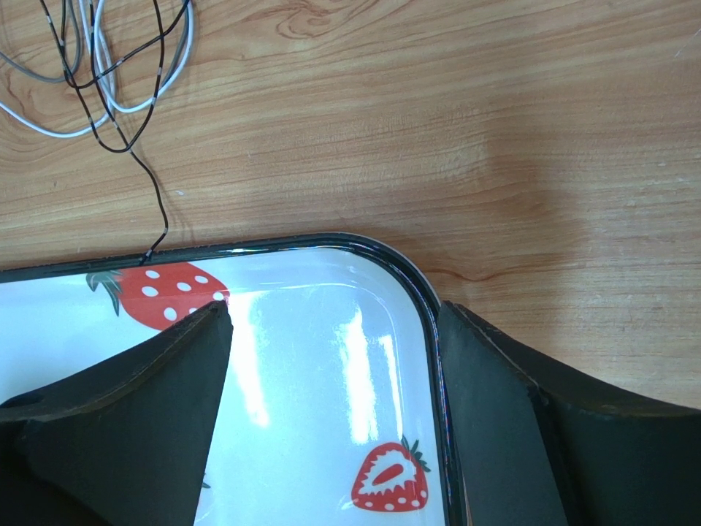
**Question:** In 3D, how far are the fingertips from the white strawberry-printed tray located at (x=322, y=459)?
A) 9.4 cm
B) 19.7 cm
**Answer:** A

